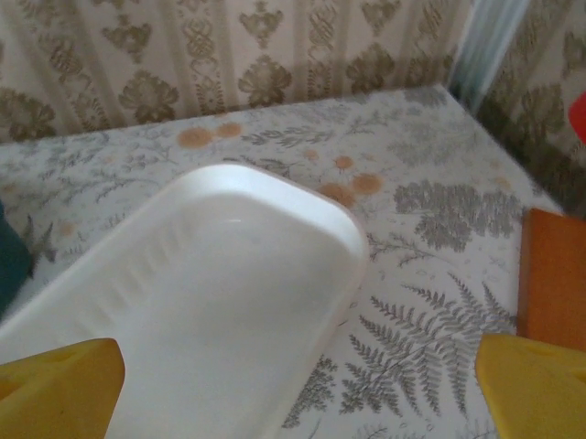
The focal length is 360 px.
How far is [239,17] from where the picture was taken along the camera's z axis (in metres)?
0.39

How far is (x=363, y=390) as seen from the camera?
0.798 ft

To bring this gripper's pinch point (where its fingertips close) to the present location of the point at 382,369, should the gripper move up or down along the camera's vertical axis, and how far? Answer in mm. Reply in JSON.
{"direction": "down", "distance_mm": 71}

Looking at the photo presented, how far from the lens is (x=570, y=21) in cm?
36.9

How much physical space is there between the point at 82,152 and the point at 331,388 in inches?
14.20

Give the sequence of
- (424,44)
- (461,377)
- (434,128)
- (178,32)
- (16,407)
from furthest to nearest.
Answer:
1. (424,44)
2. (434,128)
3. (178,32)
4. (461,377)
5. (16,407)

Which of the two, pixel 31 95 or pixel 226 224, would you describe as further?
pixel 31 95

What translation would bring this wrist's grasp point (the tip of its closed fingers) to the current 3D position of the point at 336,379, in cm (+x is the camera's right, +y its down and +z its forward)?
(2.7, 7.6, 15.5)

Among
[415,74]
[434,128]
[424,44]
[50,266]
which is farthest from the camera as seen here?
[415,74]

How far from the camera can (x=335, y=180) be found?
1.223ft

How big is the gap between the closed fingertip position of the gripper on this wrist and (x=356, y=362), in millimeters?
181

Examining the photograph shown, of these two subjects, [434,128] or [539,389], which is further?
[434,128]

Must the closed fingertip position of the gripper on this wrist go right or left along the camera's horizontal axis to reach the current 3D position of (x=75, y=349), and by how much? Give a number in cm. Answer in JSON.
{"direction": "left", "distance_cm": 5.3}

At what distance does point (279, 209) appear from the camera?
30.0cm

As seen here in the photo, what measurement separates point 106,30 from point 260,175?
0.24 metres

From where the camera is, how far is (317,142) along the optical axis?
41.2cm

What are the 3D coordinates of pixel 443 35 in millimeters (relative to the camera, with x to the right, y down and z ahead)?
(193, -240, 462)

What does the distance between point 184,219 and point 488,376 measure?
255 millimetres

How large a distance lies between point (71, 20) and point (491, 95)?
0.51 metres

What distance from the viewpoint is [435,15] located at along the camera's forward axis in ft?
1.44

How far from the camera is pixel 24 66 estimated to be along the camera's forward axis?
0.37 m

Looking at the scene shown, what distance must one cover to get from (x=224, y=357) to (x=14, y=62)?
1.206 feet

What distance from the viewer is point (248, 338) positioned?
26.4cm

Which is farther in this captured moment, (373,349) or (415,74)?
(415,74)

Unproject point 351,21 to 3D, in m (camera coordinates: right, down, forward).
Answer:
(0.065, -0.234, 0.419)

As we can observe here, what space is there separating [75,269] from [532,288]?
33.0 centimetres

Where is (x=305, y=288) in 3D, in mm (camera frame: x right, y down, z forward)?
(8, 56, 289)
